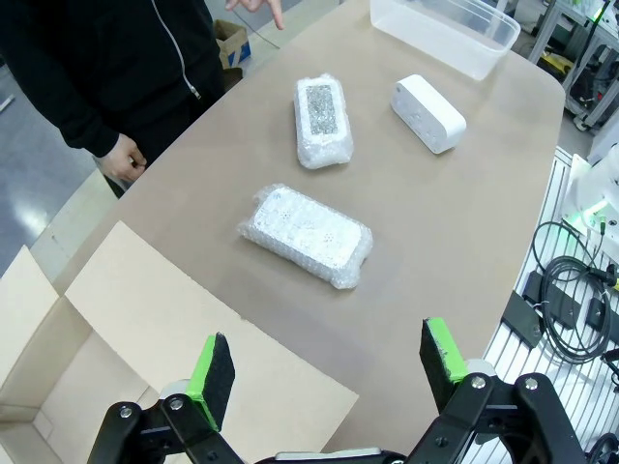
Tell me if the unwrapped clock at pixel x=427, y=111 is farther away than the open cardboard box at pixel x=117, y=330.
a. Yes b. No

a. Yes

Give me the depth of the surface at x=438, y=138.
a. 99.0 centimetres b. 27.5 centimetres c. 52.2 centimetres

c. 52.2 centimetres

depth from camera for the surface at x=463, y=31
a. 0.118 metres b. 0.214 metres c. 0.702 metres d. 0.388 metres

c. 0.702 metres

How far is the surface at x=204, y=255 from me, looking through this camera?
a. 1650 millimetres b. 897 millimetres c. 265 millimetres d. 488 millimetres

d. 488 millimetres

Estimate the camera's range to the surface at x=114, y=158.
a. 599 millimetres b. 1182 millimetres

a. 599 millimetres

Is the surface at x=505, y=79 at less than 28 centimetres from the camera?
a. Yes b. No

b. No

